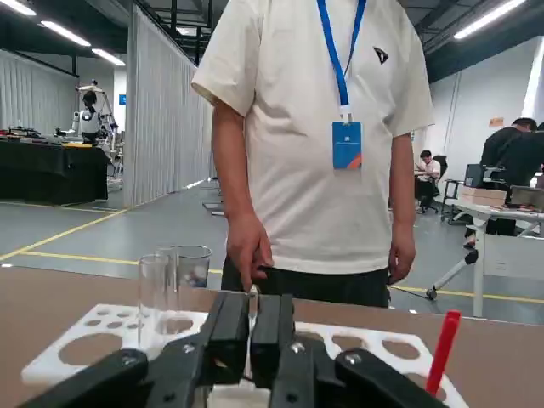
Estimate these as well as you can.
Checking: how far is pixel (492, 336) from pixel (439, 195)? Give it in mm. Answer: It comes to 7149 mm.
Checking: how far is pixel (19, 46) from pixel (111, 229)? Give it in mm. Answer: It comes to 5233 mm.
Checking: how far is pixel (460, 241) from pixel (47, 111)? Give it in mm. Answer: It comes to 7359 mm.
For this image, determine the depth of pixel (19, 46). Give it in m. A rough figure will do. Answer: Around 6.11 m.
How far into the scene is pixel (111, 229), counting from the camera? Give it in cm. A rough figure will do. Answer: 339 cm, roughly.
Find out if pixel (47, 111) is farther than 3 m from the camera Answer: Yes.
